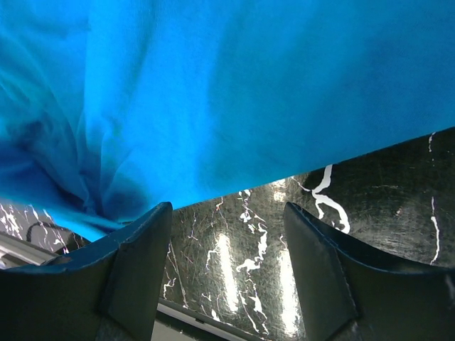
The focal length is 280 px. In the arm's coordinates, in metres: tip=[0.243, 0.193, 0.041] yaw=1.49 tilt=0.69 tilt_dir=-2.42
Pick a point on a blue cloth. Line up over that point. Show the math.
Blue cloth: pixel (139, 103)
Where the gripper would land: (249, 190)
Error right in the image ≈ -0.075 m
Error up in the image ≈ 0.049 m
Image right, in the arm's axes = (cos(yaw), sin(yaw)) = (cos(1.49), sin(1.49)) = (0.081, 0.997)
Image up, in the arm's axes = (-sin(yaw), cos(yaw)) = (-0.997, 0.081)
Move = error right × image right + error up × image up = -0.075 × (0.081, 0.997) + 0.049 × (-0.997, 0.081) = (-0.055, -0.071) m
Target = tip + move = (0.243, 0.193) + (-0.055, -0.071) = (0.188, 0.122) m
Length of the move = √((-0.055)² + (-0.071)²) = 0.090 m
Already lined up (within 0.02 m)? 0.090 ≥ 0.02, so no
